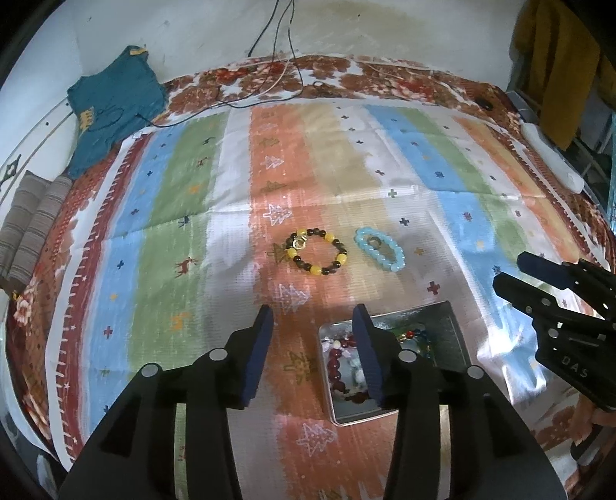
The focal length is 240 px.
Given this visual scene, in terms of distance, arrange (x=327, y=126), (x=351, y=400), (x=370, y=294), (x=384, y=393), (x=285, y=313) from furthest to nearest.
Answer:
(x=327, y=126) → (x=370, y=294) → (x=285, y=313) → (x=351, y=400) → (x=384, y=393)

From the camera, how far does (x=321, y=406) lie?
20.5 centimetres

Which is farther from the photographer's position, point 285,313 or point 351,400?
point 285,313

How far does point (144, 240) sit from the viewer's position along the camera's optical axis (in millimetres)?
310

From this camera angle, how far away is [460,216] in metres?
0.36

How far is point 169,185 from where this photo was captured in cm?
37.8

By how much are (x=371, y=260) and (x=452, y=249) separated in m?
0.14

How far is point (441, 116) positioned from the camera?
598mm

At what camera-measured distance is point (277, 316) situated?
259 millimetres

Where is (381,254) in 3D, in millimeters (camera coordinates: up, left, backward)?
(-2, -95, -314)

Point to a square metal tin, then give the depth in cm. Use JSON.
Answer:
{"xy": [454, 339], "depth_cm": 19.5}

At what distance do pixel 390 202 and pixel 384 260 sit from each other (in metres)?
0.11

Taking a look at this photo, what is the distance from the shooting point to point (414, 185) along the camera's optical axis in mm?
385

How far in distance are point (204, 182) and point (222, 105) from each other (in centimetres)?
35.3

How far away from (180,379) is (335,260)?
25.0cm

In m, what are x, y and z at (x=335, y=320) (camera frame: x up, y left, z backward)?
(-0.076, -0.026, -0.264)

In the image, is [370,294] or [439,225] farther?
[439,225]

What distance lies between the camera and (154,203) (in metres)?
0.35

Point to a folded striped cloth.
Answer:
(35,219)

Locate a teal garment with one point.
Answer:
[112,112]

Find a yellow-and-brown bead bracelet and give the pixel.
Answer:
(317, 250)

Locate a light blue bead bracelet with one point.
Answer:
[380, 249]
